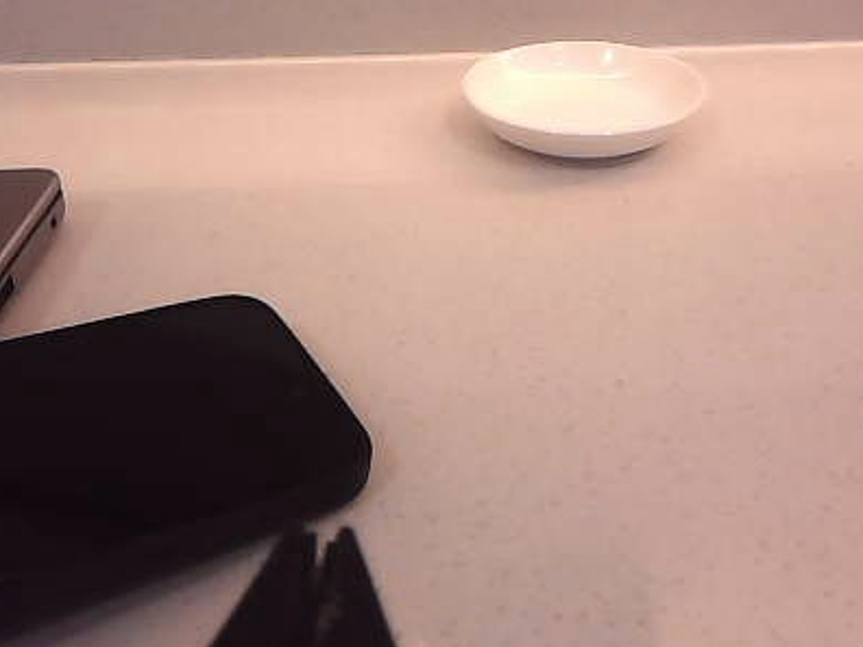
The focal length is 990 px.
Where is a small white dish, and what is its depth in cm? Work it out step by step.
Location: (558, 99)
Edges: (469, 100), (702, 100)
Span in the image = 702 - 469 = 233 px
Real span ≈ 9.7 cm
Distance from the camera = focal length × real span / span in the image = 990 × 9.7 / 233 = 41.2 cm
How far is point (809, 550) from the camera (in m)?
0.23
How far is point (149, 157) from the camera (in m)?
0.42
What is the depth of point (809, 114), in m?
0.44
